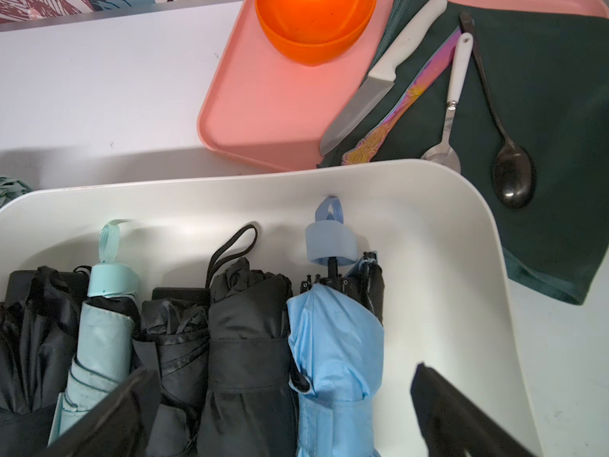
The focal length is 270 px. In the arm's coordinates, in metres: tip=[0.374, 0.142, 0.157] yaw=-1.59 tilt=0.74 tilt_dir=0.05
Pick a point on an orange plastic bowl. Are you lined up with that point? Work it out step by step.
Orange plastic bowl: pixel (314, 25)
Going straight down, the gripper lands at: (292, 346)
Offset right in the picture ≈ 0.022 m
Offset up in the picture ≈ 0.288 m
Picture right, in the arm's axes = (cos(yaw), sin(yaw)) = (cos(-1.59), sin(-1.59)) = (-0.019, -1.000)
Picture up, in the arm's axes = (-sin(yaw), cos(yaw)) = (1.000, -0.019)
Move = offset right × picture right + offset up × picture up = 0.022 × (-0.019, -1.000) + 0.288 × (1.000, -0.019) = (0.288, -0.027) m
Goal = tip + move = (0.374, 0.142) + (0.288, -0.027) = (0.662, 0.115) m
Length of the move = √(0.288² + (-0.027)²) = 0.289 m
Lined up (within 0.02 m)? 0.289 ≥ 0.02, so no
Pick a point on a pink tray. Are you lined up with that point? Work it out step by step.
Pink tray: pixel (274, 101)
Going straight down, the gripper lands at: (292, 346)
Offset right in the picture ≈ -0.020 m
Offset up in the picture ≈ 0.226 m
Picture right, in the arm's axes = (cos(yaw), sin(yaw)) = (cos(-1.59), sin(-1.59)) = (-0.019, -1.000)
Picture up, in the arm's axes = (-sin(yaw), cos(yaw)) = (1.000, -0.019)
Move = offset right × picture right + offset up × picture up = -0.020 × (-0.019, -1.000) + 0.226 × (1.000, -0.019) = (0.226, 0.016) m
Goal = tip + move = (0.374, 0.142) + (0.226, 0.016) = (0.600, 0.158) m
Length of the move = √(0.226² + 0.016²) = 0.227 m
Lined up (within 0.02 m)? 0.227 ≥ 0.02, so no
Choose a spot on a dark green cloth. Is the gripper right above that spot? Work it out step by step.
Dark green cloth: pixel (567, 66)
Going straight down, the gripper lands at: (292, 346)
Offset right in the picture ≈ 0.260 m
Offset up in the picture ≈ 0.230 m
Picture right, in the arm's axes = (cos(yaw), sin(yaw)) = (cos(-1.59), sin(-1.59)) = (-0.019, -1.000)
Picture up, in the arm's axes = (-sin(yaw), cos(yaw)) = (1.000, -0.019)
Move = offset right × picture right + offset up × picture up = 0.260 × (-0.019, -1.000) + 0.230 × (1.000, -0.019) = (0.225, -0.264) m
Goal = tip + move = (0.374, 0.142) + (0.225, -0.264) = (0.599, -0.122) m
Length of the move = √(0.225² + (-0.264)²) = 0.347 m
Lined up (within 0.02 m)? 0.347 ≥ 0.02, so no
